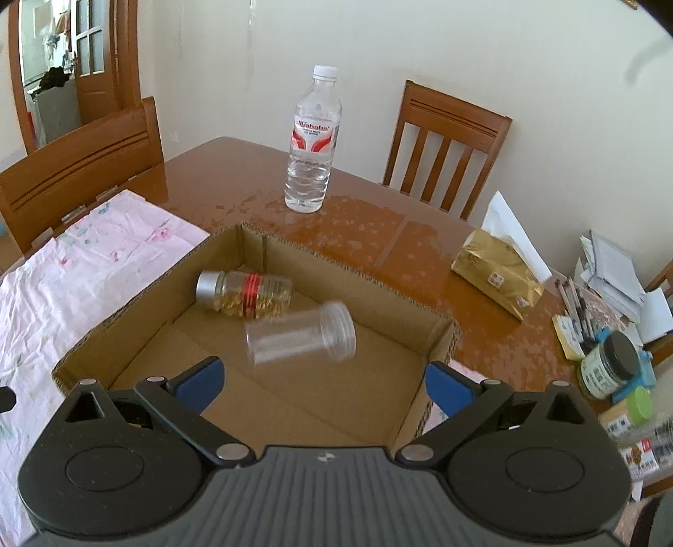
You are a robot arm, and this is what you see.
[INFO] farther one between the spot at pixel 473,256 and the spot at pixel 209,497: The spot at pixel 473,256.
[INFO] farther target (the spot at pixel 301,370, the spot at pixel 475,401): The spot at pixel 301,370.
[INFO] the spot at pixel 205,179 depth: 50.7 cm.
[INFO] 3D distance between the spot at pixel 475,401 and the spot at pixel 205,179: 55.0 cm.
